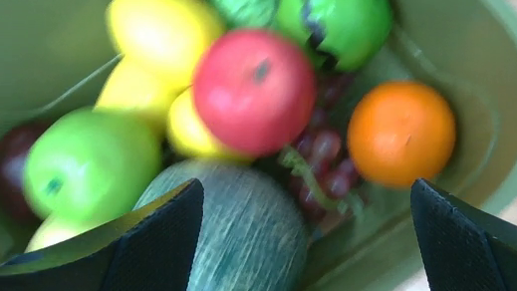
Q1. To get the orange fruit seen at [401, 127] over to the red fruit seen at [12, 148], would it have to go right or left in the image?
A. right
B. left
A1. B

Q2. Is the gripper opening of 0.042 metres wide enough to fit around the orange fruit seen at [401, 127]?
A. No
B. Yes
A2. A

